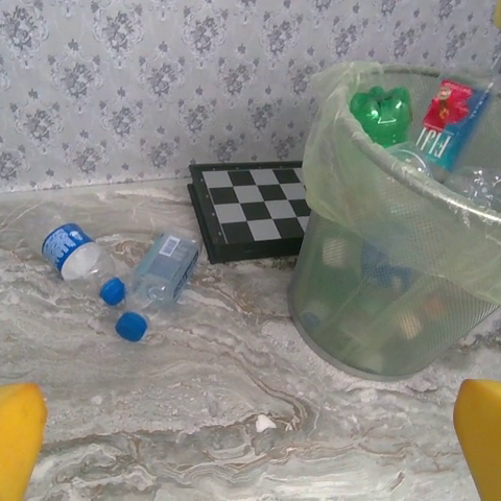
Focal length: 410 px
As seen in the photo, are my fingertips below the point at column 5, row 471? No.
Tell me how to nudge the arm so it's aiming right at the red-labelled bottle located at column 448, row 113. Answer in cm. Centering the claw on the red-labelled bottle located at column 448, row 113 means moving it 21.1 centimetres right and 1.8 centimetres up.
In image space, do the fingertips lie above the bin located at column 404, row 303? No.
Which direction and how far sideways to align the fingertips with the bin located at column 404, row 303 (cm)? To line the gripper up with the bin located at column 404, row 303, it needs to move 14.7 centimetres right.
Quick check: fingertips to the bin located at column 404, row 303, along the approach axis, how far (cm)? Measured along the approach axis, the fingertips are short of the bin located at column 404, row 303 by 25.5 centimetres.
